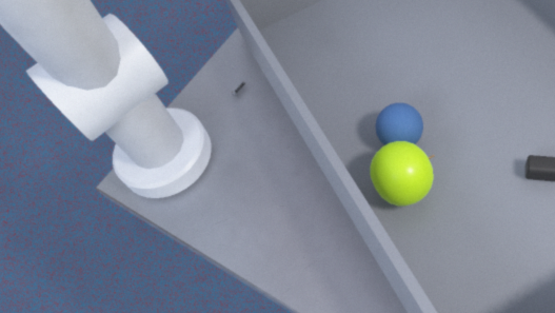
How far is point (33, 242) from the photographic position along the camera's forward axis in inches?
72.28

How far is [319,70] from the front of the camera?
76.9 cm

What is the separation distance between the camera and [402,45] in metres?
0.754

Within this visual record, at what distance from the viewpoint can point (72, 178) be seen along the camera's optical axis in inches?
76.20

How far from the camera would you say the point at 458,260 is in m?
0.577

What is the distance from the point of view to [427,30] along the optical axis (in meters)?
0.758

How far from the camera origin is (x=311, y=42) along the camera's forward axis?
2.626 ft

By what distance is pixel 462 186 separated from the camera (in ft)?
2.036

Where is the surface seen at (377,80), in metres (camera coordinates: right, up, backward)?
(0.142, 0.107, -0.733)
